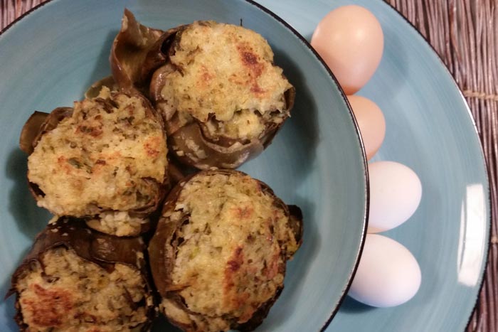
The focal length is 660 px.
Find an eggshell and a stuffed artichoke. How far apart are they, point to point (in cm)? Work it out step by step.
Eggshell: at (350, 45), depth ≈ 43.6 cm
Stuffed artichoke: at (99, 161), depth ≈ 37.5 cm
Difference across the image ≈ 17.0 cm
Depth difference = 43.6 − 37.5 = 6.1 cm
Distance = √(difference across the image² + depth difference²) = √(17.0² + 6.1²) = 18.1 cm
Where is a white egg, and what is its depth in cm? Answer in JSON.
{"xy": [385, 274], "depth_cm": 43.2}
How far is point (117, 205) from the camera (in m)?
0.380
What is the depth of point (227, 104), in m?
0.389
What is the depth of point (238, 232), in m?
0.378
